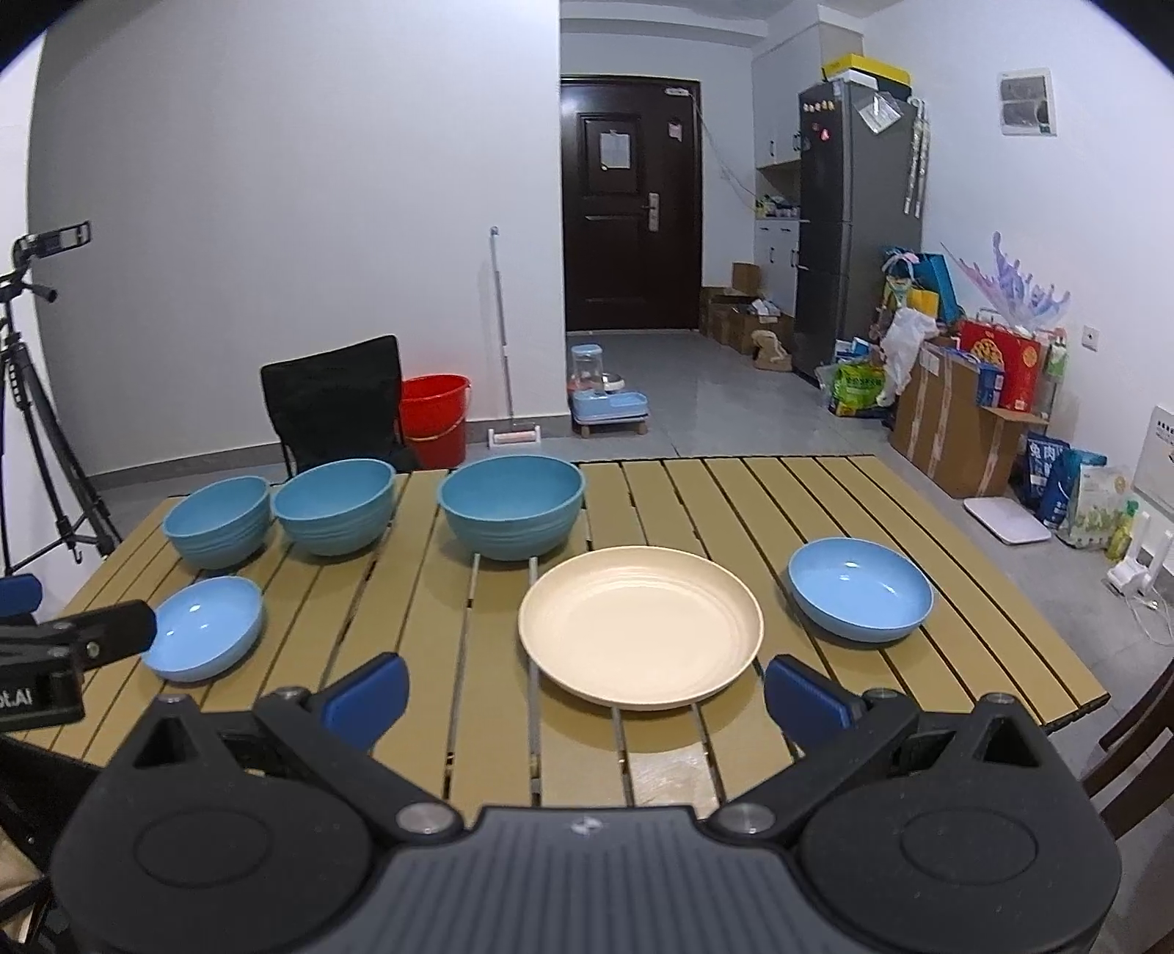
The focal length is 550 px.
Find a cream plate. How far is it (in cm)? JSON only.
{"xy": [629, 627], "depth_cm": 45.0}
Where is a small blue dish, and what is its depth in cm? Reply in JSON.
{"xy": [862, 591], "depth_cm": 47.3}
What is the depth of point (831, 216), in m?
2.298
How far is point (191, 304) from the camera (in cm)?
168.1
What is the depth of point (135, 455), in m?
1.980
